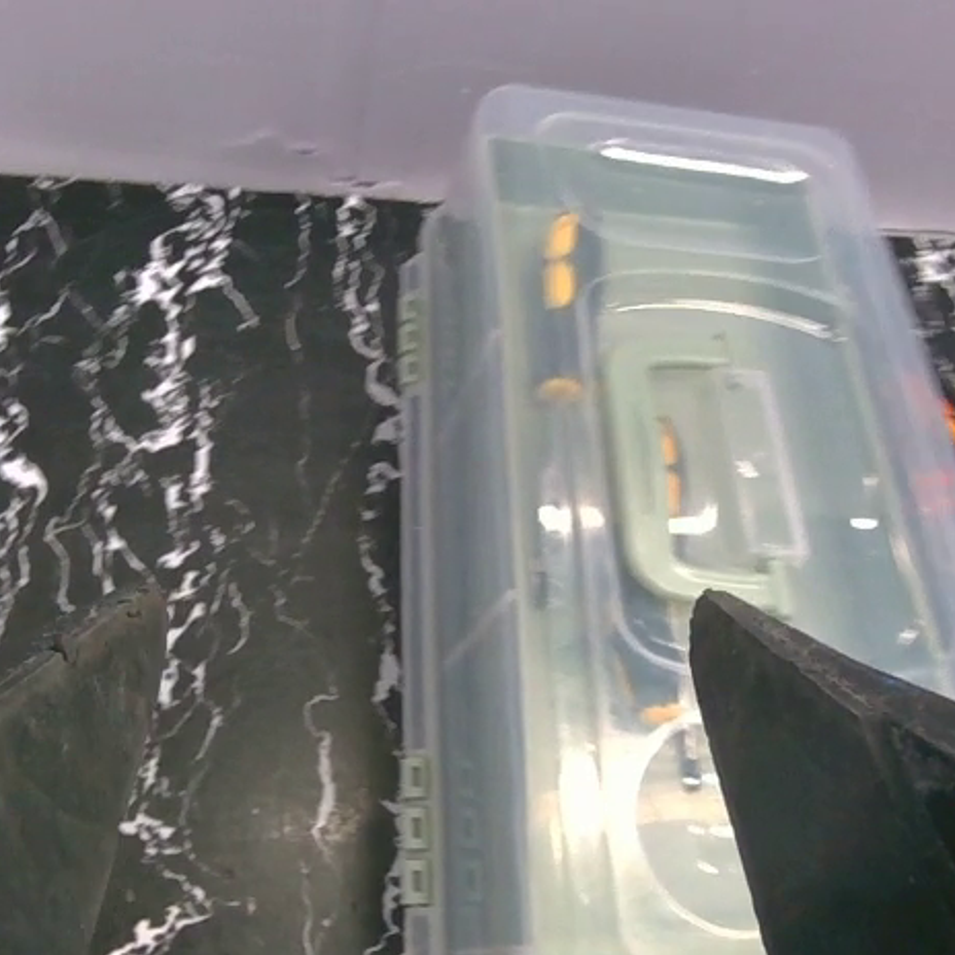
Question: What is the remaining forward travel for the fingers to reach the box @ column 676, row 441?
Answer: 0.152 m

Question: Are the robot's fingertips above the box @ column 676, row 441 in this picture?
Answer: Nope

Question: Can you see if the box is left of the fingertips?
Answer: Nope

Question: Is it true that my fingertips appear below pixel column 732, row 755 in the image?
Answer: Nope

